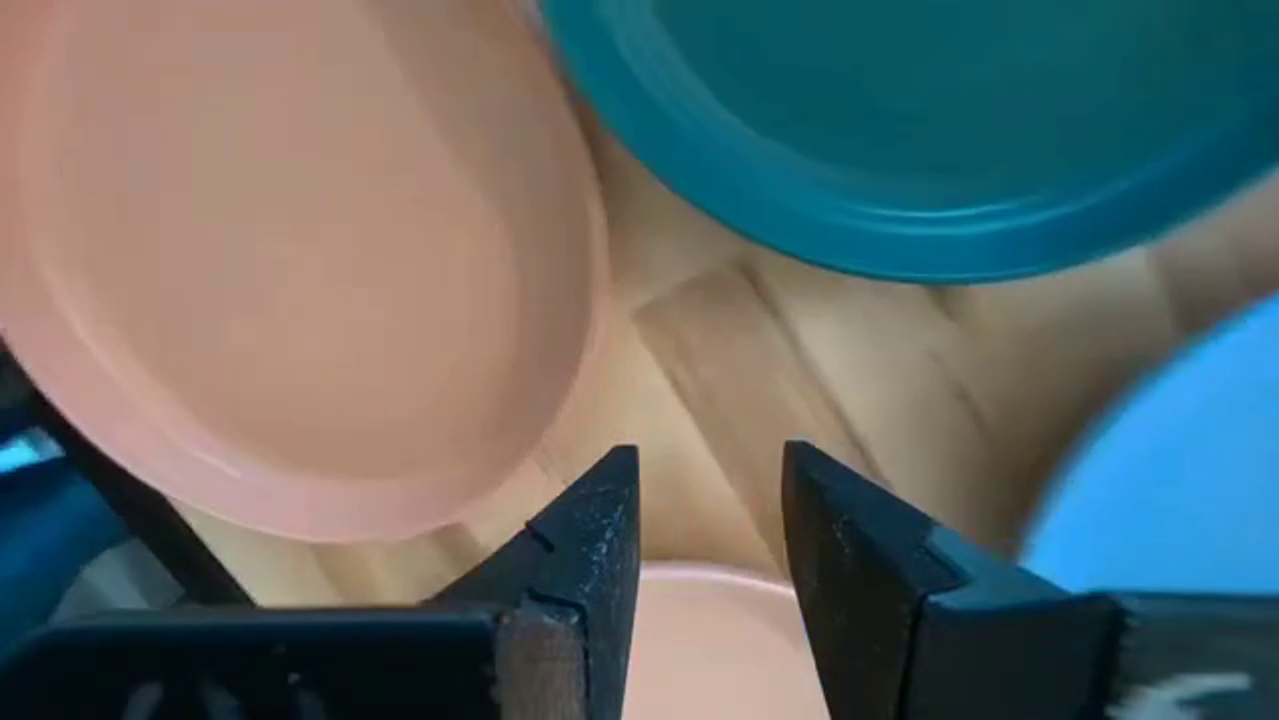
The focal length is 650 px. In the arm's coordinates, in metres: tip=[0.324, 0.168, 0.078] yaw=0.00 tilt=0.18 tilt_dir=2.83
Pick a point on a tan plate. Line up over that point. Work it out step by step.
Tan plate: pixel (300, 261)
Going straight down, the gripper lands at: (738, 336)
Error right in the picture ≈ -0.135 m
Error up in the picture ≈ 0.019 m
Picture right, in the arm's axes = (cos(yaw), sin(yaw)) = (cos(0.00), sin(0.00)) = (1.000, 0.000)
Picture up, in the arm's axes = (-sin(yaw), cos(yaw)) = (0.000, 1.000)
Move = error right · picture right + error up · picture up = -0.135 · (1.000, 0.000) + 0.019 · (0.000, 1.000) = (-0.135, 0.019) m
New position = tip + move = (0.324, 0.168) + (-0.135, 0.019) = (0.189, 0.187) m
Distance to move = √((-0.135)² + 0.019²) = 0.136 m
Lined up already (within 0.02 m)? 0.136 ≥ 0.02, so no
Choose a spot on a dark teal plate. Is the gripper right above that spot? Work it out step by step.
Dark teal plate: pixel (920, 121)
Going straight down, the gripper lands at: (738, 336)
Error right in the picture ≈ 0.042 m
Error up in the picture ≈ 0.059 m
Picture right, in the arm's axes = (cos(yaw), sin(yaw)) = (cos(0.00), sin(0.00)) = (1.000, 0.000)
Picture up, in the arm's axes = (-sin(yaw), cos(yaw)) = (0.000, 1.000)
Move = error right · picture right + error up · picture up = 0.042 · (1.000, 0.000) + 0.059 · (0.000, 1.000) = (0.042, 0.059) m
New position = tip + move = (0.324, 0.168) + (0.042, 0.059) = (0.366, 0.227) m
Distance to move = √(0.042² + 0.059²) = 0.072 m
Lined up (within 0.02 m)? 0.072 ≥ 0.02, so no
